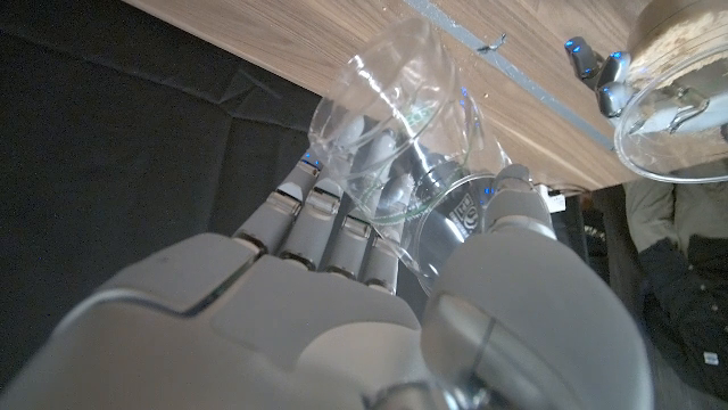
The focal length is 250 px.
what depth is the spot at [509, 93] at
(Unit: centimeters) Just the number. 50.1
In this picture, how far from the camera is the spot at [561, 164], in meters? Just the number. 0.707
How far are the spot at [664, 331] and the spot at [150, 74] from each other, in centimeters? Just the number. 217.1
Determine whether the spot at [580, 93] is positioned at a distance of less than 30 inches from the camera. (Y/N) Y
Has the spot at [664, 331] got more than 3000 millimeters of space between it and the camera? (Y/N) N
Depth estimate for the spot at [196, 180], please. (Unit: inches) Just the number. 17.5
